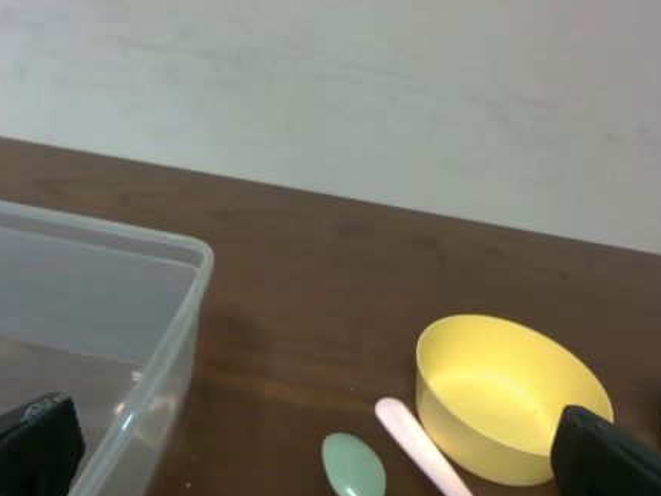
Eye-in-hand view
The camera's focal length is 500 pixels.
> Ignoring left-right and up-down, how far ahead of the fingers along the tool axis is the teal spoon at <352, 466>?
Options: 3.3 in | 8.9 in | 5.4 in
5.4 in
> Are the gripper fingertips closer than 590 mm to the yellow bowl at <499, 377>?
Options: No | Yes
Yes
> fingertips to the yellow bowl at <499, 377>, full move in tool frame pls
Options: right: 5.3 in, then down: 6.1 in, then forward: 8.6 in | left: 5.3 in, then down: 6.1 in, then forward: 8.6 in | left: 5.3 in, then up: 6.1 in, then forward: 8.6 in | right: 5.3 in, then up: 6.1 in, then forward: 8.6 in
right: 5.3 in, then down: 6.1 in, then forward: 8.6 in
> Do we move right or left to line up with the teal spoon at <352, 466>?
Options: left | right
right
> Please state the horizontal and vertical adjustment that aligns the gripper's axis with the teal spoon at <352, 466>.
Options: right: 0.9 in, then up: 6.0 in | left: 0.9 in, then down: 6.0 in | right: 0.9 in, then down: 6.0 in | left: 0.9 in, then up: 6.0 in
right: 0.9 in, then down: 6.0 in
